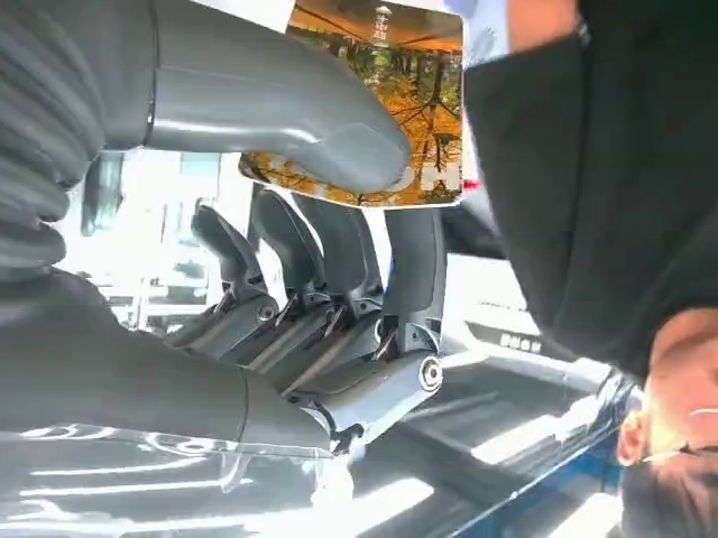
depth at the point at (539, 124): 482 mm
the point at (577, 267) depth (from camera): 468 mm
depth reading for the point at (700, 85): 435 mm
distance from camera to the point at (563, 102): 475 mm
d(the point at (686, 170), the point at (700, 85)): 83 mm
